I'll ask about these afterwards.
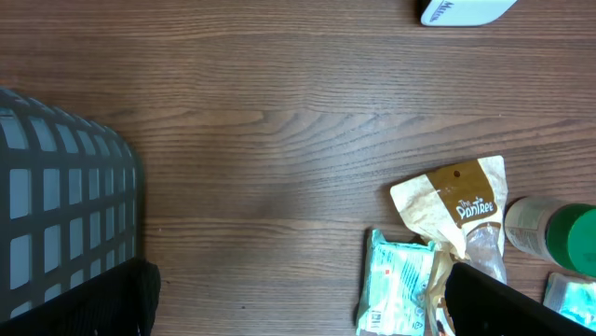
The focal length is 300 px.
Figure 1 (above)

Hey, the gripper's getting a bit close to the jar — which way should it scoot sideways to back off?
left

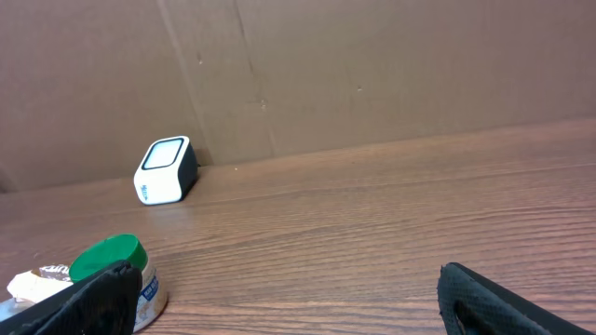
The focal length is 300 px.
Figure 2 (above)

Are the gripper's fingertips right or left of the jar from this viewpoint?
right

